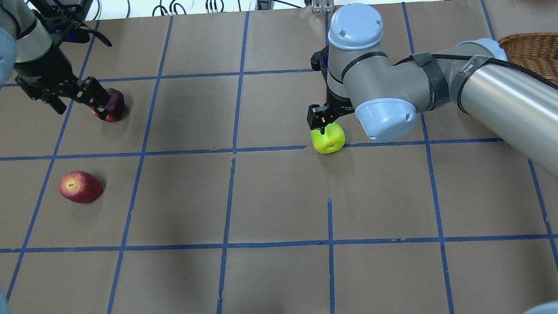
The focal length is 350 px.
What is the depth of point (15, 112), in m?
0.989
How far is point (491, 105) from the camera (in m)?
0.407
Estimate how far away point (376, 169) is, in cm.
85.4
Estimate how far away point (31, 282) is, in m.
0.784
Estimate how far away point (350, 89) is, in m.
0.500
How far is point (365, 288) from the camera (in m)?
0.742
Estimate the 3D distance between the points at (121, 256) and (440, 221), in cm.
73.4
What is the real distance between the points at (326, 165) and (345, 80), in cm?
38.1
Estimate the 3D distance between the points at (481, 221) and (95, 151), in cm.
97.3
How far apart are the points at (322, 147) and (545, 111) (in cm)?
52.9
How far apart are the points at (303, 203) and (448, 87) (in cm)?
46.2
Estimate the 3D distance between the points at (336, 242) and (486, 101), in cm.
48.2
